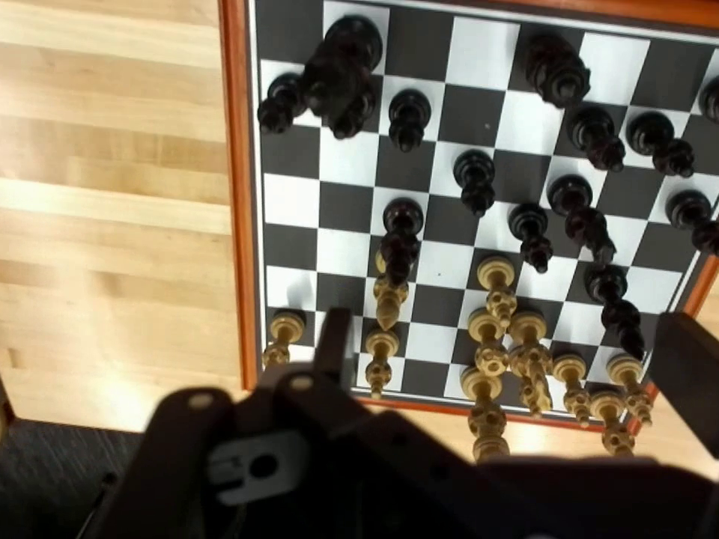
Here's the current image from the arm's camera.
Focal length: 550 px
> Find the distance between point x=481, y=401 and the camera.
It's 450 mm away.
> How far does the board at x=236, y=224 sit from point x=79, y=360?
About 242 mm.
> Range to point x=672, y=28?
Looks like 313 mm.
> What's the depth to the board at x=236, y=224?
430 mm from the camera.
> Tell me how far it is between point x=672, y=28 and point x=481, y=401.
Close to 300 mm.
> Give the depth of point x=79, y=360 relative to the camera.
549 mm, roughly.
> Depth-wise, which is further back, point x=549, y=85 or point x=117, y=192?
Point x=117, y=192 is further away.
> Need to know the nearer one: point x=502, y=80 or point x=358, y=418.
Pretty sure it's point x=358, y=418.
